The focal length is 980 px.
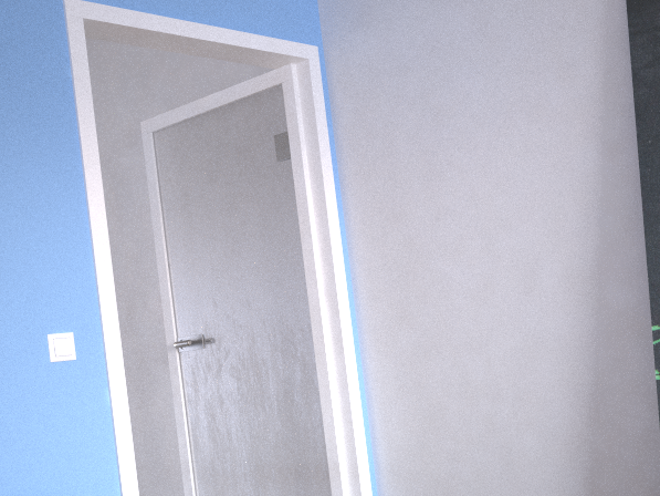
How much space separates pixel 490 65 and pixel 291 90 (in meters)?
0.85

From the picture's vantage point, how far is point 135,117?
15.5 ft

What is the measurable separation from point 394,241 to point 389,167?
0.88 feet

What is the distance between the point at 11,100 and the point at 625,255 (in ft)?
6.01

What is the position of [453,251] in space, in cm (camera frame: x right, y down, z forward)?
(43, 1, 335)

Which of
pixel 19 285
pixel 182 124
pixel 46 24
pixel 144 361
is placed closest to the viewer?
pixel 19 285

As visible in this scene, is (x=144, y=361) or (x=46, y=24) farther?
(x=144, y=361)

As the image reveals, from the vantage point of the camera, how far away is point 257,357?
391 centimetres

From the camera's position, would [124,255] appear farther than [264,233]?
Yes

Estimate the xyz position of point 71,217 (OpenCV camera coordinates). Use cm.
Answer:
(-76, -9, 296)

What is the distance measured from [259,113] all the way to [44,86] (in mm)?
1076

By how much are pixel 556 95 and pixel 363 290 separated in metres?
1.06

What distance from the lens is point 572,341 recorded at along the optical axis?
3006 millimetres

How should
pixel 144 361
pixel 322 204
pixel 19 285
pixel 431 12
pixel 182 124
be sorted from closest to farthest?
pixel 19 285, pixel 431 12, pixel 322 204, pixel 182 124, pixel 144 361

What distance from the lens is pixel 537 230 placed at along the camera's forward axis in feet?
10.2

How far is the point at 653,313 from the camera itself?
2.66 metres

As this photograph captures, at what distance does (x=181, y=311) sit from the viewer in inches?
166

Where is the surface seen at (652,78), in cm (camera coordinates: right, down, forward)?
(91, -48, 274)

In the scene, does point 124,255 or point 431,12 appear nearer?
point 431,12

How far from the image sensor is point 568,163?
3017 millimetres

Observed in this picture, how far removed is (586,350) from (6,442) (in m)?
1.71

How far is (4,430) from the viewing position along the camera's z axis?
271 cm

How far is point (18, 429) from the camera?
2731 millimetres
